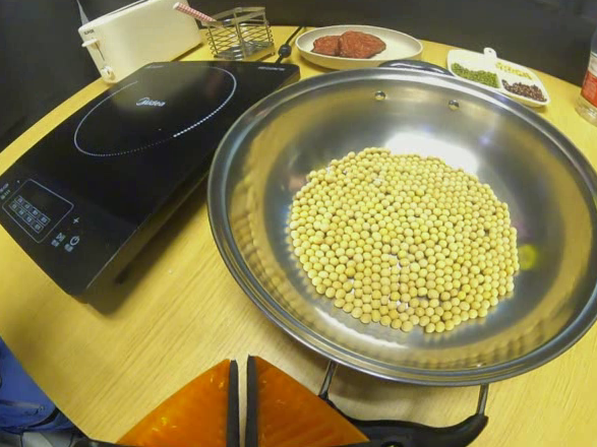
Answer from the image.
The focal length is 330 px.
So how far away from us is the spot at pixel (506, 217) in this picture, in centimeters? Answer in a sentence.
Its depth is about 22.3 cm.
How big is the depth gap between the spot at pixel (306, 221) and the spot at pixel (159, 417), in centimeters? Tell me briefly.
Around 15.1 cm, I think.
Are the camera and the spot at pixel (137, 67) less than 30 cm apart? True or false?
False
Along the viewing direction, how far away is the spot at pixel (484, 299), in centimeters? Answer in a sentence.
I'd say 18.5 cm.
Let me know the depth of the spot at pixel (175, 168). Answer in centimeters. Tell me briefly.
23.1 cm or so.
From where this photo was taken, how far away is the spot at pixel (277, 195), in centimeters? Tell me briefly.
Maybe 23.6 cm.
